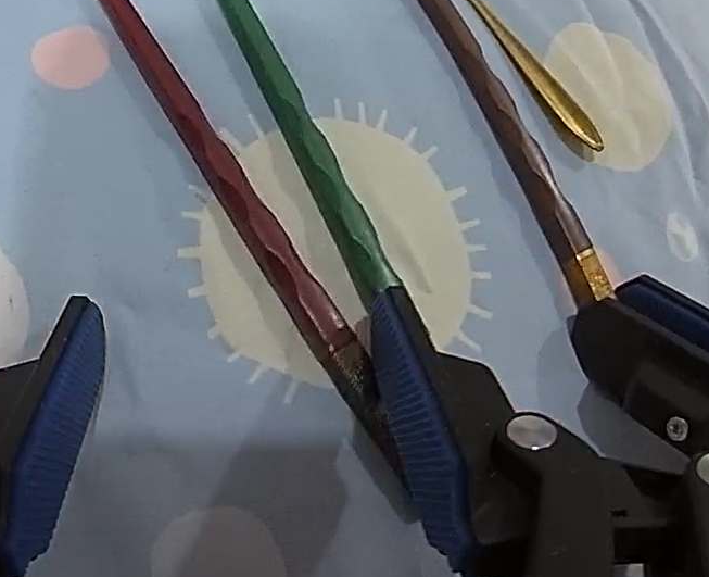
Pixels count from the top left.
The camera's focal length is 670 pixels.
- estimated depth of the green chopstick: 6 inches
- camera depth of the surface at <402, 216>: 6 inches
